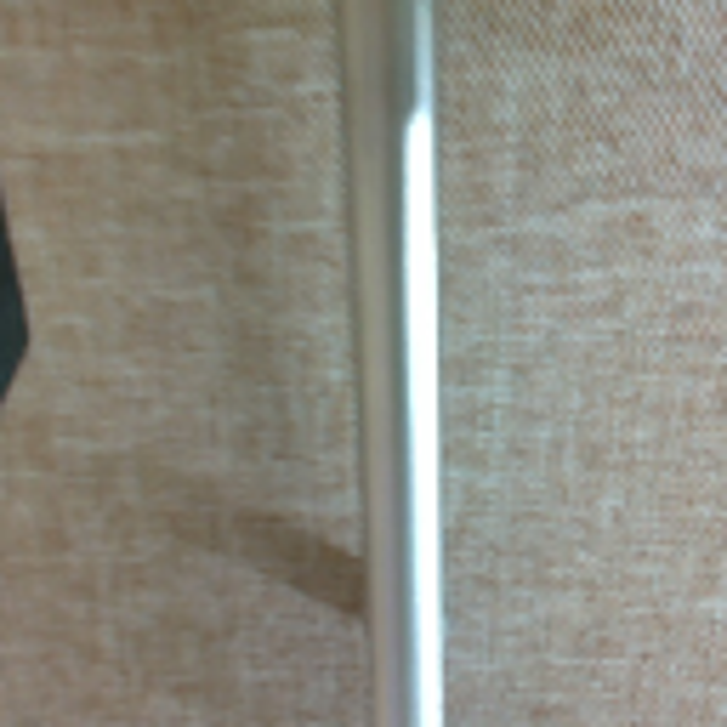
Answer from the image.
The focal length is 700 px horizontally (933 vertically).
> Estimate the distance between the camera and the surface at (633, 457).
About 17.7 inches
> Depth check: is the surface at (661, 190) in front of the surface at (320, 644) from the camera's point of view?
Yes
> Let me know the depth of the surface at (190, 212).
About 16.6 inches
